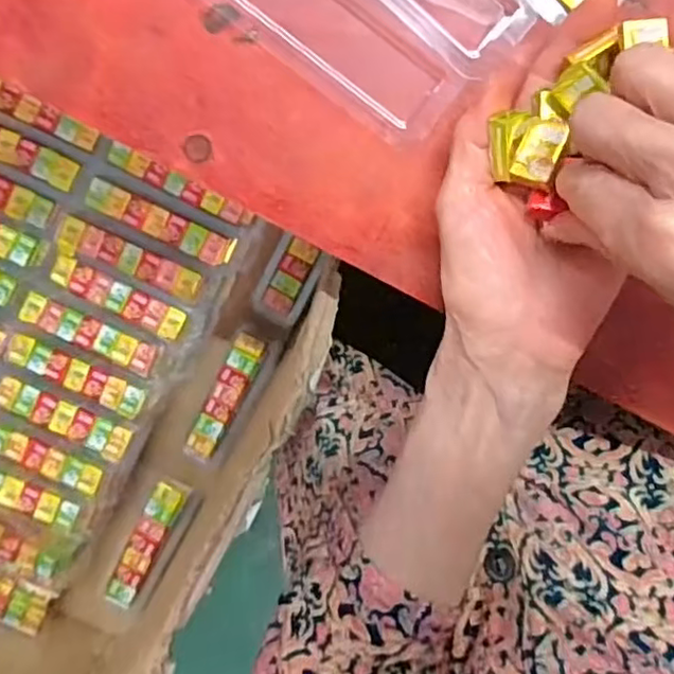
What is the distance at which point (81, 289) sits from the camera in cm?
60.3

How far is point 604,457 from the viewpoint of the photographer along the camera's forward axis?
0.36 m

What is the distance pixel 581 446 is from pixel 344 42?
250 millimetres

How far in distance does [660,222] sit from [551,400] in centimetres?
11.3

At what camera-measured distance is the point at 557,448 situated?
14.62 inches

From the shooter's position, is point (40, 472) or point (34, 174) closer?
point (34, 174)

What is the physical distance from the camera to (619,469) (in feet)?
1.16

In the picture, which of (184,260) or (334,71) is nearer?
(334,71)

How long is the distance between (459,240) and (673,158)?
0.307ft

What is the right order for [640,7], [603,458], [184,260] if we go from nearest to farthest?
[640,7] < [603,458] < [184,260]

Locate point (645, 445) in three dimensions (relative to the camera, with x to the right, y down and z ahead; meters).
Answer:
(0.167, 0.057, 0.353)

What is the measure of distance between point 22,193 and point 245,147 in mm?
375

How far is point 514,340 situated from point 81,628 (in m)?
0.67

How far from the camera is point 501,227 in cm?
24.4

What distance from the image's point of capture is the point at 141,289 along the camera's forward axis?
1.938 feet

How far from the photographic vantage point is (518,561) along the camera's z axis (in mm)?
329

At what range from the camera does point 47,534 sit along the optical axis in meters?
0.66

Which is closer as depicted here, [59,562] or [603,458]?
[603,458]

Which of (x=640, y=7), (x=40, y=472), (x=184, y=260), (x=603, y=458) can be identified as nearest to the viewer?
(x=640, y=7)

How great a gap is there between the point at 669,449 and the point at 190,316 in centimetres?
40.6

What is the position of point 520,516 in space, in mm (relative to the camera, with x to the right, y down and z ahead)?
(96, 88, 349)

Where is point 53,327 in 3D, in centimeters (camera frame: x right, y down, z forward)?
(-23.8, -1.5, 61.0)

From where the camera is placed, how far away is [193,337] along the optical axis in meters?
0.63
